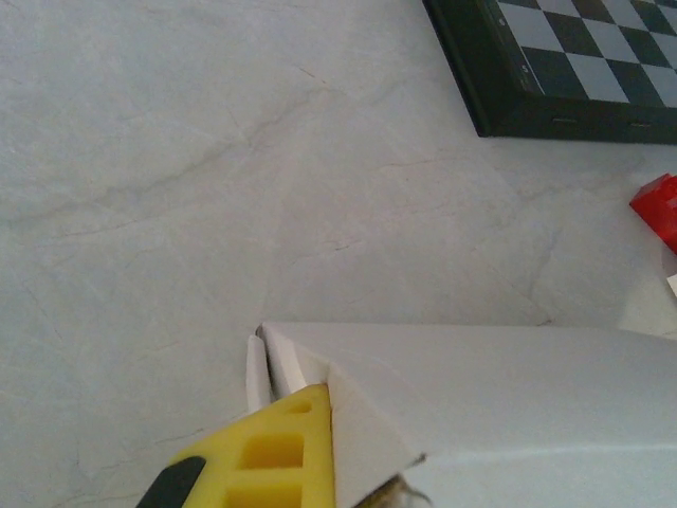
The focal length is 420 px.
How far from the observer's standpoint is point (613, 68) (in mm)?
290

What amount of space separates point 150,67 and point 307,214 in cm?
11.2

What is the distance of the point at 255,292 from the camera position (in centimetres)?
18.4

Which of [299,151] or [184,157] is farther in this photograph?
[299,151]

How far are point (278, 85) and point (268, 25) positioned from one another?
4.7 cm

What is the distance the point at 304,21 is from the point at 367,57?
0.153 feet

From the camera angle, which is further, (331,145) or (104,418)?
(331,145)

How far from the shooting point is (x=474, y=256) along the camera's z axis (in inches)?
9.16

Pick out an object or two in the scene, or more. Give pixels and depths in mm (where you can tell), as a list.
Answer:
- box (508,393)
- small red block (658,202): 288 mm

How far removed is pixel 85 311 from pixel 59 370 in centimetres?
2.3

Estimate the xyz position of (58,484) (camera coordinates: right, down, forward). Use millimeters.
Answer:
(-90, 76, 136)

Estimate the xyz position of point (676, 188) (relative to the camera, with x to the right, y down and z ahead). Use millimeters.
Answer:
(239, -46, 286)

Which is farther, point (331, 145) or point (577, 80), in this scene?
point (577, 80)

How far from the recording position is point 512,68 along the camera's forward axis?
9.87 inches

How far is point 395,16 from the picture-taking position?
0.30m

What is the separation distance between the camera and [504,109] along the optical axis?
26.0cm

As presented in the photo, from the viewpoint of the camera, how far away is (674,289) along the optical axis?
27.2 cm

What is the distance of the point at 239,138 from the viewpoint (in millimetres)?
214
